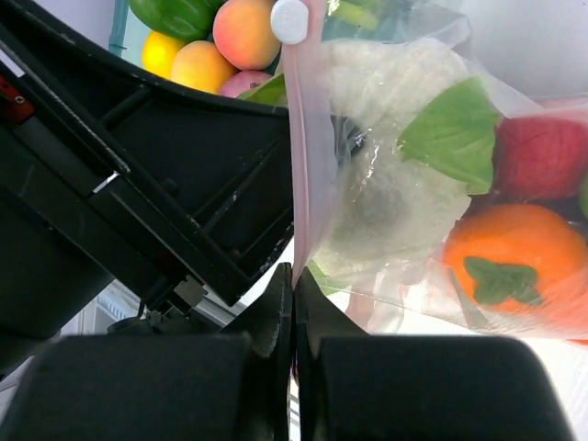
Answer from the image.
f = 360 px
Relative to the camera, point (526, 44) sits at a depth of 299 mm.
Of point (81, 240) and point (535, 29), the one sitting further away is point (535, 29).
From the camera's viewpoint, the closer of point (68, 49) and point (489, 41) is point (68, 49).
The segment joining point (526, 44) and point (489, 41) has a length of 29 mm.
